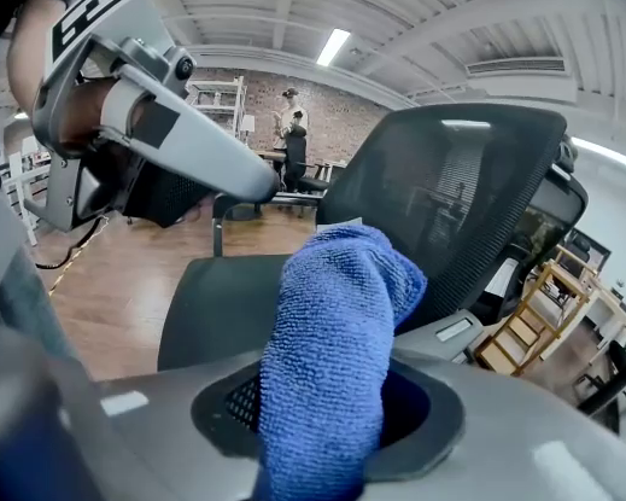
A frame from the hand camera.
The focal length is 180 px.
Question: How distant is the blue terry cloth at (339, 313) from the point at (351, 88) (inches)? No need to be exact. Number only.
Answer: 189

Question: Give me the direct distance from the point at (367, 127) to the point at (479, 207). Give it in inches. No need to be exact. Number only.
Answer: 184

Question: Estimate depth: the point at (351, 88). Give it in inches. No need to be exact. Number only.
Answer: 125

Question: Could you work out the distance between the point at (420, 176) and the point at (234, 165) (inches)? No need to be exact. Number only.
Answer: 13

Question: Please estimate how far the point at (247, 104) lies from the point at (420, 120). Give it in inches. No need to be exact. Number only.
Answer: 162

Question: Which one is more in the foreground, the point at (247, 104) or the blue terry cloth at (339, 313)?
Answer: blue terry cloth at (339, 313)

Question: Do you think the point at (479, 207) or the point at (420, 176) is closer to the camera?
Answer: point at (479, 207)

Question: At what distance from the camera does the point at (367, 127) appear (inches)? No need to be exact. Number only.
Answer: 147

